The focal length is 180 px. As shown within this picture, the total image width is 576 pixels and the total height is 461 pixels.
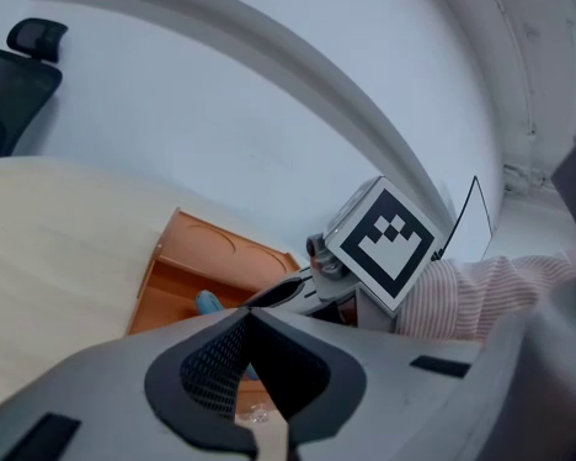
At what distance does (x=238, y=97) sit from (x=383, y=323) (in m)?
0.808

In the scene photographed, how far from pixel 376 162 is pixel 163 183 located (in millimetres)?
1091

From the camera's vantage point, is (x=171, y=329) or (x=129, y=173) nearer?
(x=171, y=329)

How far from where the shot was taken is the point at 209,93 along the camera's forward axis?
0.563 m

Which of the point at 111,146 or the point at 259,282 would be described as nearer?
the point at 259,282

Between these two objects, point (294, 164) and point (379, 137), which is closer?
point (294, 164)

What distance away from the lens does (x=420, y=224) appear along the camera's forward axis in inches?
4.76

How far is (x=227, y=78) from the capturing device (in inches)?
22.15

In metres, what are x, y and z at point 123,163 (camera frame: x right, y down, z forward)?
(-0.647, -0.265, 0.530)

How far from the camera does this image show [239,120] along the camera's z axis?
651 millimetres

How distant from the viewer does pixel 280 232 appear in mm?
935

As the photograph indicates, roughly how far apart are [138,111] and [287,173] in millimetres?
685

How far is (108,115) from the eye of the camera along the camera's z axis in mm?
429

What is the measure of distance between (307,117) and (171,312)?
859mm

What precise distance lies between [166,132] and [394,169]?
123.8cm

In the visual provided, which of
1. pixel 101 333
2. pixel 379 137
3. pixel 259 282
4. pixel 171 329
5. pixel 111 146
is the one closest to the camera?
pixel 171 329

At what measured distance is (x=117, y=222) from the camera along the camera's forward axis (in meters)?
0.266

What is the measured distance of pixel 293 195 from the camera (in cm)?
88.1

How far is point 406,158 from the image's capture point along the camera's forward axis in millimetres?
999

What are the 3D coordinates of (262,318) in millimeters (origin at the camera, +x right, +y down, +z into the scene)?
(-12, 48, 96)

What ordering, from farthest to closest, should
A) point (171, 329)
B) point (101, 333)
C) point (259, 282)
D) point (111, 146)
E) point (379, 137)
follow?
1. point (379, 137)
2. point (111, 146)
3. point (259, 282)
4. point (101, 333)
5. point (171, 329)

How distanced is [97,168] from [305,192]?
85.2 cm

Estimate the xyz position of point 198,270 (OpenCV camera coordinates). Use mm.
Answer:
(-103, 49, 200)
